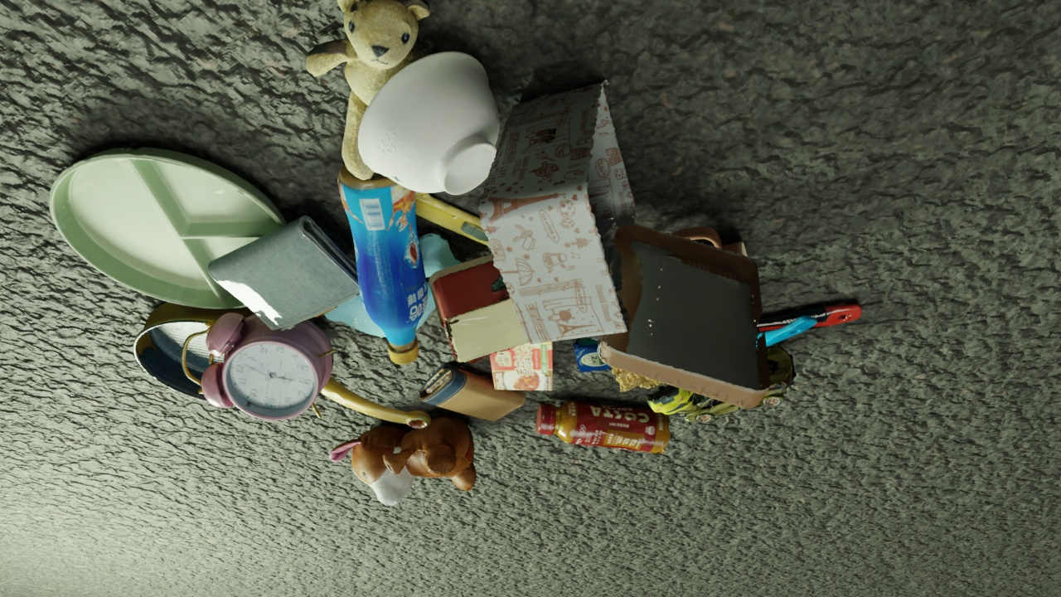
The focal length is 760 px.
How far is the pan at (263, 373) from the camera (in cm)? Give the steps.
Edge pixels: (141, 367), (430, 416)
Actual size ≈ 35.7 cm
Apparent size = √((430 - 141)² + (416 - 367)²) = 293 px
Depth = focal length × actual size / apparent size = 760 × 35.7 / 293 = 92.6 cm
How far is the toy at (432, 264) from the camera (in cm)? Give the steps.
Edge pixels: (341, 323), (445, 239)
Actual size ≈ 14.1 cm
Apparent size = √((445 - 341)² + (323 - 239)²) = 134 px
Depth = focal length × actual size / apparent size = 760 × 14.1 / 134 = 80.0 cm
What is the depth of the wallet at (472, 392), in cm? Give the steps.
Edge pixels: (428, 379), (514, 410)
Actual size ≈ 12.0 cm
Apparent size = √((514 - 428)² + (410 - 379)²) = 91 px
Depth = focal length × actual size / apparent size = 760 × 12.0 / 91 = 100.2 cm
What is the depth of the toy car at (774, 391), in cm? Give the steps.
Edge pixels: (688, 420), (792, 355)
Actual size ≈ 14.7 cm
Apparent size = √((792 - 688)² + (420 - 355)²) = 123 px
Depth = focal length × actual size / apparent size = 760 × 14.7 / 123 = 90.8 cm
